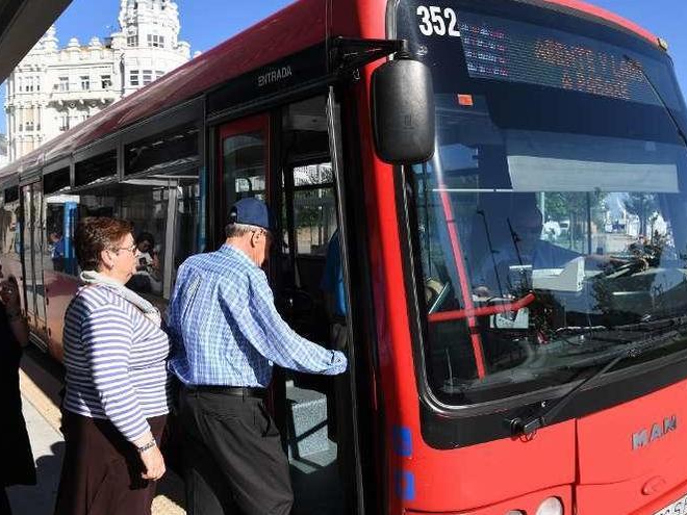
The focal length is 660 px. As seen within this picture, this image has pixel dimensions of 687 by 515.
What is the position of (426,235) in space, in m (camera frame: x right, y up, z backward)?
(0.33, 0.09, -2.66)

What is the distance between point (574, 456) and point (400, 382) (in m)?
0.85

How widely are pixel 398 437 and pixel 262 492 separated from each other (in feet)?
2.08

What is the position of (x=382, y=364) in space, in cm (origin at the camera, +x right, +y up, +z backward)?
(15, -43, -263)

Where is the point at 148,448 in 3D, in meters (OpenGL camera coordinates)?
(-0.74, -0.73, -2.44)

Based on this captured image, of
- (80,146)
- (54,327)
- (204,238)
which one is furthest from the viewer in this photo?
(54,327)

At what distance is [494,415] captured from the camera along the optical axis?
8.55 ft

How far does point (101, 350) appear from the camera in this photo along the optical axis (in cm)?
235

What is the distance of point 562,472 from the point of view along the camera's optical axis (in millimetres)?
2770

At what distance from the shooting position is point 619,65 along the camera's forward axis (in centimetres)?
334

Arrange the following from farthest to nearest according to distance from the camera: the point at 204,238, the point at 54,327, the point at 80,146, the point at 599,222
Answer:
the point at 54,327
the point at 80,146
the point at 204,238
the point at 599,222

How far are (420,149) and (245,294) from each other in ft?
2.92

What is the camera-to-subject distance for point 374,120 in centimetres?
252

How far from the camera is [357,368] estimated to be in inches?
108

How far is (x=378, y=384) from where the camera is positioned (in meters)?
2.65

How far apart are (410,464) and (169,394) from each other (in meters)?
1.25

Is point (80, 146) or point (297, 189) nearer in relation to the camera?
point (297, 189)

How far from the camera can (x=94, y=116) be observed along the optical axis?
287 inches

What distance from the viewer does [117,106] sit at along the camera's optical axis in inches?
251

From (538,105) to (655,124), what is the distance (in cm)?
81

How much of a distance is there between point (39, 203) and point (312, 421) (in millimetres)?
6197

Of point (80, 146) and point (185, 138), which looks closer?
point (185, 138)

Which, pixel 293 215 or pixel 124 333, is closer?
pixel 124 333
